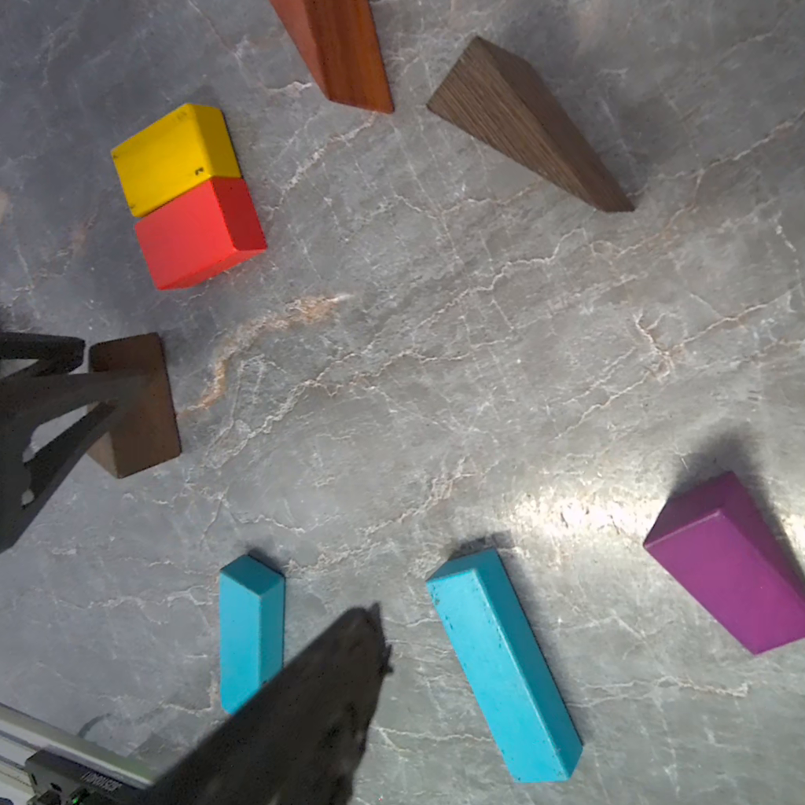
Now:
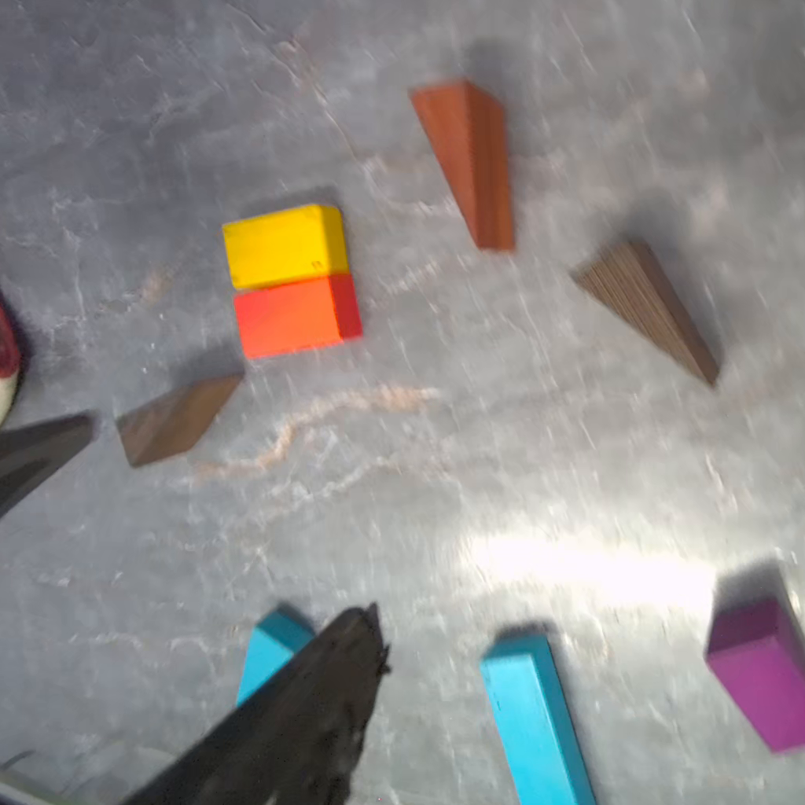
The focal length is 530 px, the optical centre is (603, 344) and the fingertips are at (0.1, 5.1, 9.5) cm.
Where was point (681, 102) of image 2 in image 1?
out of view
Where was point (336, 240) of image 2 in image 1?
[217, 142]
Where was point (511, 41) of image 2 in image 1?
out of view
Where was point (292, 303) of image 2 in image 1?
[184, 220]
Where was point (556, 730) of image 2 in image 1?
[515, 651]
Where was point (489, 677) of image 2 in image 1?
[437, 598]
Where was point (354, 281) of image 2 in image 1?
[248, 188]
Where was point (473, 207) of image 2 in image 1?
[314, 50]
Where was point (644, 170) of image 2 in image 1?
out of view
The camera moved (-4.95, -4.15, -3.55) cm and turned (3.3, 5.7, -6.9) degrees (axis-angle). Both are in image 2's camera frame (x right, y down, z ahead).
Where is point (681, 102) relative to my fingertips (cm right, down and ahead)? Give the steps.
Match in image 1: out of view, so can't triangulate
Depth ≈ 20.5 cm
Right of the camera ≈ 3.0 cm
Down from the camera ≈ -8.7 cm
Offset = (right, down, depth) - fingertips = (3.0, -8.7, 20.5) - (0.1, 5.1, 9.5) = (2.9, -13.8, 11.0) cm
Would closing now pinch that exact spot? no
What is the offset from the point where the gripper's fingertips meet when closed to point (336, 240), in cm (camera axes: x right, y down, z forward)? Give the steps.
Match in image 1: (217, 142)
Lens distortion: small
Without the rotation = (217, 142) rotated by (-3.3, -5.7, 6.9) degrees = (168, 112)
Parallax in x = 168 - 336 = -168 px
Pixels from centre = 168 - 603 = -435 px
Depth = (focal length × move right - pixels from centre × move ahead) / parallax = (530 × (-4.95) - (-435) × (-3.55)) / (-168) = (-2623.5 - 1544.25) / (-168) = -4167.75 / (-168) = 24.8 cm
Right of the camera ≈ -12.5 cm
Down from the camera ≈ -4.6 cm
Offset = (right, down, depth) - fingertips = (-12.5, -4.6, 24.8) - (0.1, 5.1, 9.5) = (-12.6, -9.7, 15.3) cm
Would closing now pinch that exact spot? no
